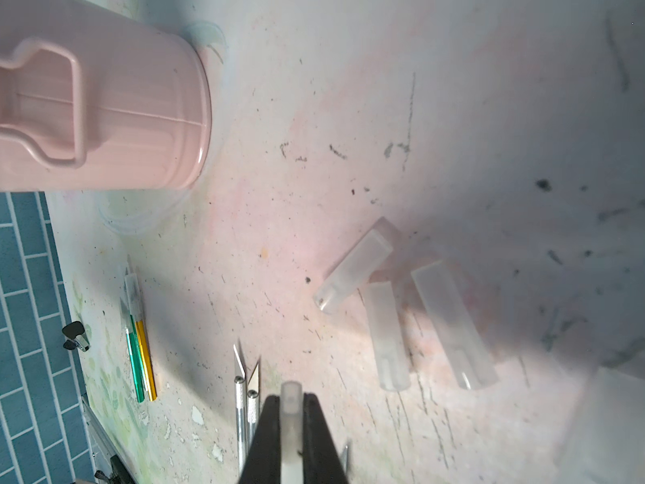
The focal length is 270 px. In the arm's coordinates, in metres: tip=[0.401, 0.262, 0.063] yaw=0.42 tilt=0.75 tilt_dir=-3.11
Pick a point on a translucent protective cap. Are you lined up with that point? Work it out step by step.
Translucent protective cap: at (291, 403)
Going straight down, the gripper lands at: (353, 347)
Error right in the picture ≈ 0.005 m (measured parallel to the ground, though from here the point appears left of the landing spot)
Error up in the picture ≈ 0.007 m (measured parallel to the ground, though from here the point appears below the landing spot)
Picture right, in the arm's axes = (cos(yaw), sin(yaw)) = (cos(0.42), sin(0.42)) = (0.913, 0.408)
Picture up, in the arm's axes = (-sin(yaw), cos(yaw)) = (-0.408, 0.913)
Move = error right * picture right + error up * picture up = 0.005 * (0.913, 0.408) + 0.007 * (-0.408, 0.913) = (0.002, 0.008) m
Goal = tip + move = (0.401, 0.262) + (0.002, 0.008) = (0.403, 0.270) m
Length of the move = sqrt(0.002^2 + 0.008^2) = 0.008 m
Lined up (within 0.02 m)? 0.008 < 0.02, so yes
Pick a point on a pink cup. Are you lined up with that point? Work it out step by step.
Pink cup: at (62, 104)
Going straight down, the gripper lands at: (353, 347)
Error right in the picture ≈ -0.095 m
Error up in the picture ≈ 0.101 m
Picture right, in the arm's axes = (cos(yaw), sin(yaw)) = (cos(0.42), sin(0.42)) = (0.913, 0.408)
Picture up, in the arm's axes = (-sin(yaw), cos(yaw)) = (-0.408, 0.913)
Move = error right * picture right + error up * picture up = -0.095 * (0.913, 0.408) + 0.101 * (-0.408, 0.913) = (-0.128, 0.053) m
Goal = tip + move = (0.401, 0.262) + (-0.128, 0.053) = (0.273, 0.315) m
Length of the move = sqrt((-0.128)^2 + 0.053^2) = 0.139 m
Lined up (within 0.02 m)? 0.139 >= 0.02, so no
